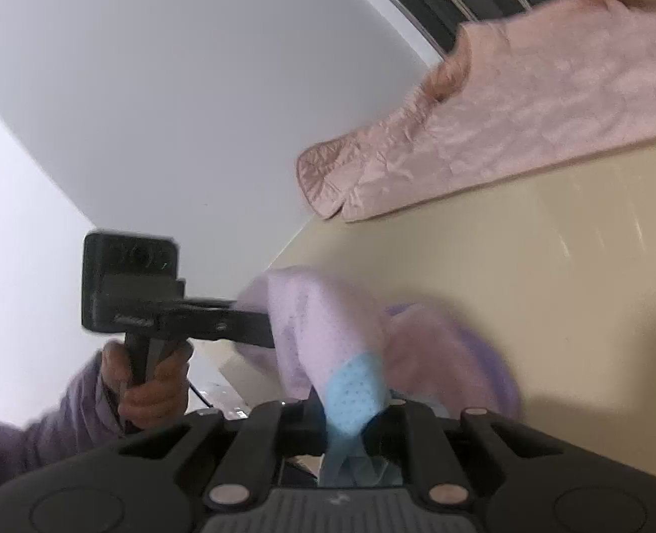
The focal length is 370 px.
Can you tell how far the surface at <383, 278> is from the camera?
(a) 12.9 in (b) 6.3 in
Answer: (a) 12.9 in
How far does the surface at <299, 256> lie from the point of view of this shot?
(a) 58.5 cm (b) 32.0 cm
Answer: (a) 58.5 cm
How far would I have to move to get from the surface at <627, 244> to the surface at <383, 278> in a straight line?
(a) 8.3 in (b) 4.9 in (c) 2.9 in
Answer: (a) 8.3 in
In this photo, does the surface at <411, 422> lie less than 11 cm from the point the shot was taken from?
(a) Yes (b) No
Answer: (a) Yes
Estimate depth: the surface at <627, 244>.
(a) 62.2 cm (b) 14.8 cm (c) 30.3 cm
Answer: (b) 14.8 cm
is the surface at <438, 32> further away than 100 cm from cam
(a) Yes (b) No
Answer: (b) No
